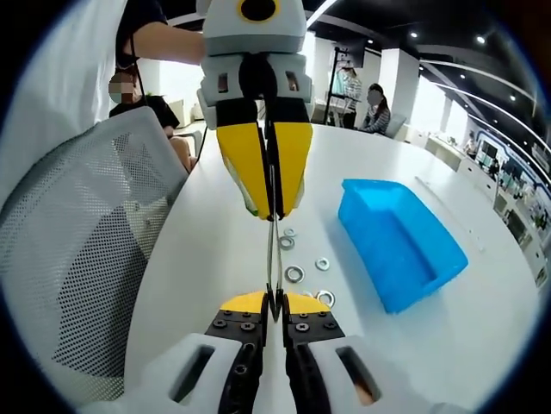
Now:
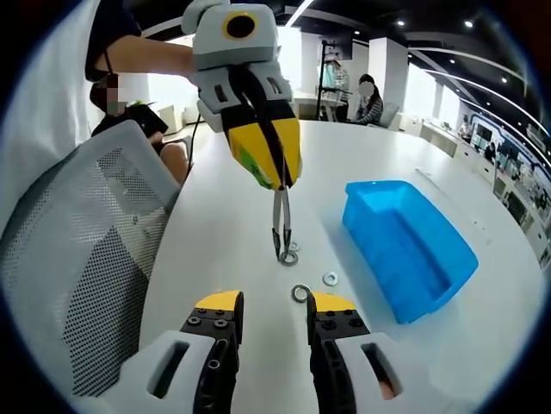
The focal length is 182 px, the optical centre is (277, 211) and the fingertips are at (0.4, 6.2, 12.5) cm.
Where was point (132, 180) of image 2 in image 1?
[142, 165]
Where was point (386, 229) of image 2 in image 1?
[379, 226]
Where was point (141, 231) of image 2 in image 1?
[142, 219]
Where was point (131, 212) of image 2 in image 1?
[137, 196]
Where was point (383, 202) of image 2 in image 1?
[379, 202]
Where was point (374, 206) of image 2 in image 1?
[370, 204]
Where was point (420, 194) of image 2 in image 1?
[414, 196]
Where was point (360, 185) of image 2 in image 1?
[356, 181]
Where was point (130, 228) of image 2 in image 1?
[132, 213]
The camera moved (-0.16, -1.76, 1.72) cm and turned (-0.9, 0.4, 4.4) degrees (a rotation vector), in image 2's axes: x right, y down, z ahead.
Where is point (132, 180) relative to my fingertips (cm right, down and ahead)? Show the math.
In image 1: (142, 165)
Lens distortion: too large to triangulate
Depth by eye ≈ 20.0 cm
Right of the camera ≈ -21.1 cm
Down from the camera ≈ -4.4 cm
From the fingertips = (right, down, depth) - fingertips = (-21.1, -4.4, 20.0) - (0.4, 6.2, 12.5) = (-21.5, -10.6, 7.5) cm
If I closed now, would that point be between the fingertips? no
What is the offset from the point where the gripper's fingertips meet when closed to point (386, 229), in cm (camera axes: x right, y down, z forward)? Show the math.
In image 1: (379, 226)
Lens distortion: too large to triangulate
Depth by eye ≈ 14.5 cm
Right of the camera ≈ 10.0 cm
Down from the camera ≈ 1.7 cm
From the fingertips = (right, down, depth) - fingertips = (10.0, 1.7, 14.5) - (0.4, 6.2, 12.5) = (9.6, -4.5, 2.0) cm
If I closed now, would that point be between the fingertips? no
